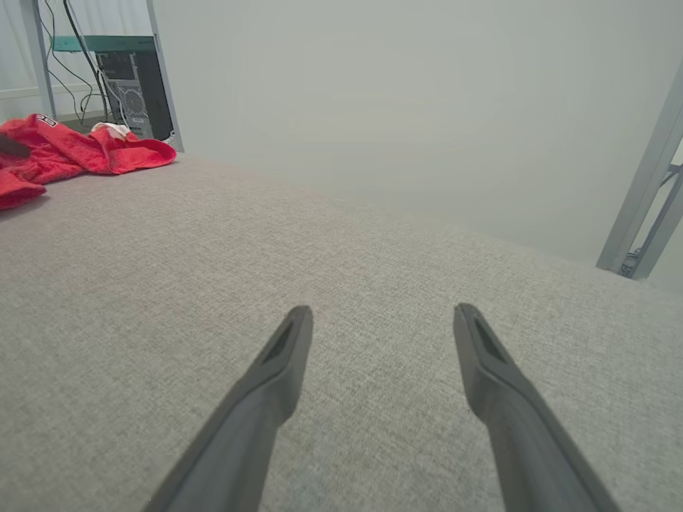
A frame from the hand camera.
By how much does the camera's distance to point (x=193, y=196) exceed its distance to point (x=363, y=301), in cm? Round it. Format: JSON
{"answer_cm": 14}

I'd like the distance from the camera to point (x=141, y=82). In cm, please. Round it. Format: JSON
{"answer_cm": 137}

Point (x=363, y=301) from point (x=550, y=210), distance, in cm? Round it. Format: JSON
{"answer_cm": 43}

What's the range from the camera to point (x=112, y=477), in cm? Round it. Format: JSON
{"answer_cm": 10}

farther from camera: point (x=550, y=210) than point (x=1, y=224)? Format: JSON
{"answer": true}

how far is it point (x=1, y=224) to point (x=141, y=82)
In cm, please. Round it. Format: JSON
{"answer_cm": 133}

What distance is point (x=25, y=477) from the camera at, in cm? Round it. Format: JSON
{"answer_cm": 10}

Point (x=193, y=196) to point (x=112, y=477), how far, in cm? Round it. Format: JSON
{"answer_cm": 25}

